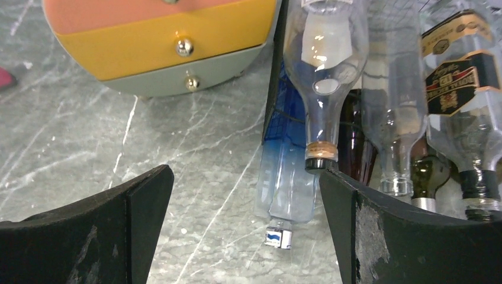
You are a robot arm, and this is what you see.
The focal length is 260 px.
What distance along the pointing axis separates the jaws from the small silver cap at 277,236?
28mm.

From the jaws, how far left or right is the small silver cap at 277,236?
Roughly 32mm right.

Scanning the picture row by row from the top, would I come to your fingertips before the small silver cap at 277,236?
Yes.

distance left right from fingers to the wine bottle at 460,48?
Just about 235mm right.

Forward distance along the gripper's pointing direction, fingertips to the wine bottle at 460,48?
Approx. 181mm.

